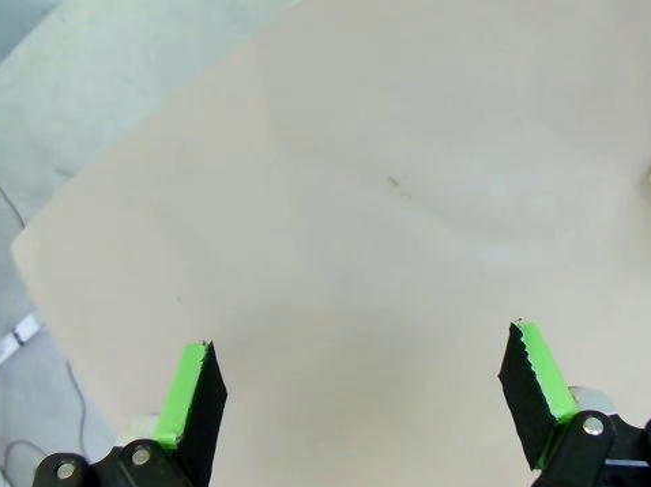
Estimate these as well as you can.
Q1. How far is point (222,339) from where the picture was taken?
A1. about 38.9 centimetres

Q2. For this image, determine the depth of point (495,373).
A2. about 35.6 centimetres

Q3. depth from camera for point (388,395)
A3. about 36.8 centimetres

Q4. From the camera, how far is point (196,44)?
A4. about 140.0 centimetres

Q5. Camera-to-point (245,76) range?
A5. about 39.3 centimetres

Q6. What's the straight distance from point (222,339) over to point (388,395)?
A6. about 13.9 centimetres

